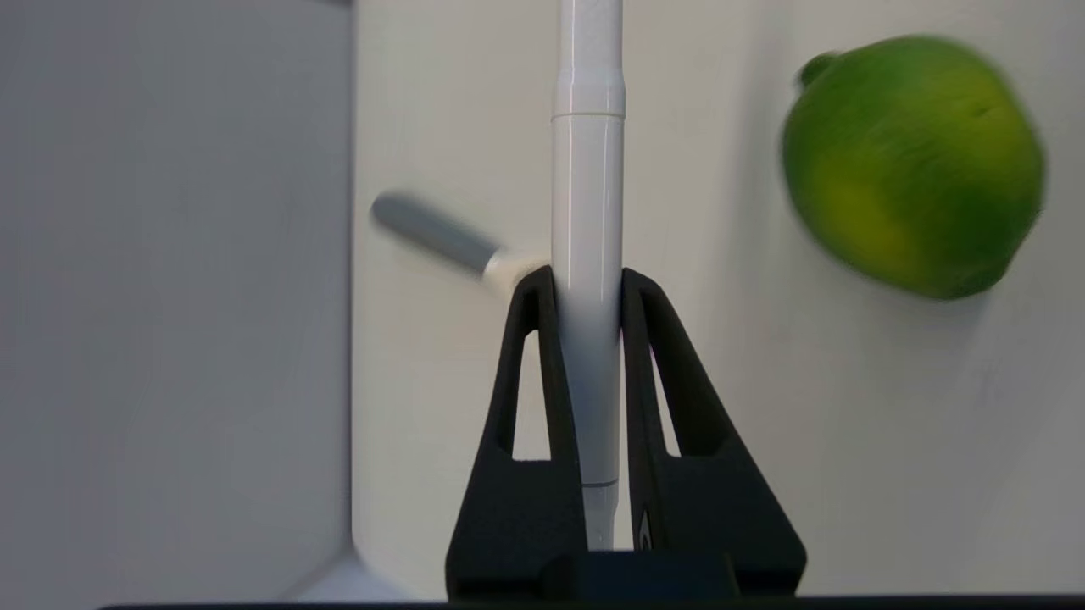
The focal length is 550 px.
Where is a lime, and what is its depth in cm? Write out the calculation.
Position in the image: (913, 155)
Opposite edges: (879, 279), (950, 40)
Size in the image = sqrt((950 - 879)^2 + (279 - 40)^2) = 249 px
Actual size ≈ 7.0 cm
Depth = focal length * actual size / size in the image = 550 * 7.0 / 249 = 15.5 cm
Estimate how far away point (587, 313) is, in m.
0.119
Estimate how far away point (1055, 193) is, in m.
0.183
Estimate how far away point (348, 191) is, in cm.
35.9
